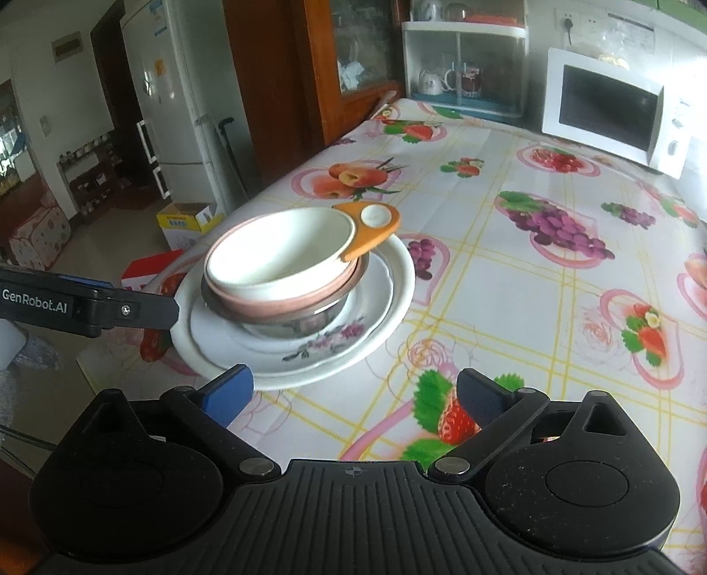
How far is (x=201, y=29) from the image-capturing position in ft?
2.88

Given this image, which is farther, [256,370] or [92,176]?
[92,176]

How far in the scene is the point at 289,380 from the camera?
0.21m

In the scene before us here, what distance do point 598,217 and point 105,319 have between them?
1.869 feet

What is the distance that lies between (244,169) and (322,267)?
131.2cm

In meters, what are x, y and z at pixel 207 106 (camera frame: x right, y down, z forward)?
(-0.598, -0.759, 1.097)

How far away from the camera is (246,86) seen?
730 millimetres

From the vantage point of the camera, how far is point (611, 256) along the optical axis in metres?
0.33

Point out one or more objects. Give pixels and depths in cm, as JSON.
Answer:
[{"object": "large white plate", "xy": [398, 274], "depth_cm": 28.6}]

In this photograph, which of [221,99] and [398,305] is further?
[221,99]

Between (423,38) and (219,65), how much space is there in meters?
0.80

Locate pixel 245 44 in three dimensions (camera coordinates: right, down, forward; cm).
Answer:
(-27.7, -62.9, 63.4)

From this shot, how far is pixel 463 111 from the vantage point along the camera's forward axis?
0.83 meters

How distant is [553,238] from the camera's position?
0.36 metres

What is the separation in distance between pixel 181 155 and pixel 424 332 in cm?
144.3

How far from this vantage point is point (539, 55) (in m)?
0.71

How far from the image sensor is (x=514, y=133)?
2.165 ft
